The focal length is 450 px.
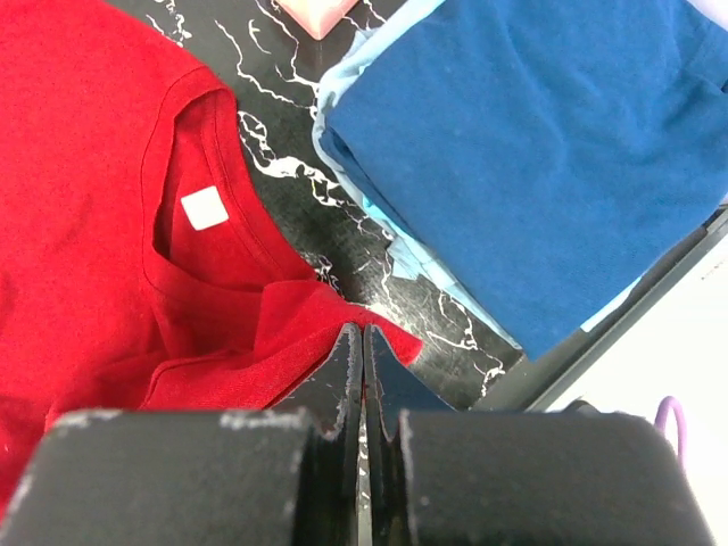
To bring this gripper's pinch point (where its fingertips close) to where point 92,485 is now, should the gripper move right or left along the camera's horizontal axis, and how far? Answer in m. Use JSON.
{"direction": "left", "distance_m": 0.018}

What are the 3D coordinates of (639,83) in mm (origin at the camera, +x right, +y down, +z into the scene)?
(164, -118, 267)

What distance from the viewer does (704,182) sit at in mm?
267

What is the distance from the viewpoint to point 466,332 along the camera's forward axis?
34.5 centimetres

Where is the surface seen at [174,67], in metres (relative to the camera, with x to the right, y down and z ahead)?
(-0.138, -0.150, 0.315)

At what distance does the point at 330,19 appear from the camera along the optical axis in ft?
1.032

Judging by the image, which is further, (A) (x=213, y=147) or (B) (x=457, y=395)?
(B) (x=457, y=395)

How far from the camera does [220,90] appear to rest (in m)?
0.318

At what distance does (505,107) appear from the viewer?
25.4 cm

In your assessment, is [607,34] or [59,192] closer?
[607,34]

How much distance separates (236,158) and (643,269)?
281 mm

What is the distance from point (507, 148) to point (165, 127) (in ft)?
0.767

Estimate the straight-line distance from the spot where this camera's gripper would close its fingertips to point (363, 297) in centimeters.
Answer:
18.9

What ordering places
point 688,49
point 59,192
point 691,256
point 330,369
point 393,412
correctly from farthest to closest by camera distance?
point 691,256
point 59,192
point 688,49
point 330,369
point 393,412

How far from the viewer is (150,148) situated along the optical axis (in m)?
0.314

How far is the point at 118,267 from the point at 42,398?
108 mm

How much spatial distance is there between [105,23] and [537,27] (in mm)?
293

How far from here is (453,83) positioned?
0.246 meters

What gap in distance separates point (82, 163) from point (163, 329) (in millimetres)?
132

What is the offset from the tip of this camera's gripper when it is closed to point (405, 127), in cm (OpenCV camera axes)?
(2.2, -10.1, 9.2)

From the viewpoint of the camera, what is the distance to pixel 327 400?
0.276 ft

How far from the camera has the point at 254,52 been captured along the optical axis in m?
0.326

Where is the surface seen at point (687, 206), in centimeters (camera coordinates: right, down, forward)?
(19.3, -4.3, 26.7)

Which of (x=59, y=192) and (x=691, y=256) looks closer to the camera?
(x=59, y=192)

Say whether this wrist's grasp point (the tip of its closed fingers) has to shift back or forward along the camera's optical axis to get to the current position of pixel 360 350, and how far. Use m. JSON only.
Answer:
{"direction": "back", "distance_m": 0.031}

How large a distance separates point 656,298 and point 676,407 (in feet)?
0.291

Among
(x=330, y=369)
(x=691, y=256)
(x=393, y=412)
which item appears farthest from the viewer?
(x=691, y=256)
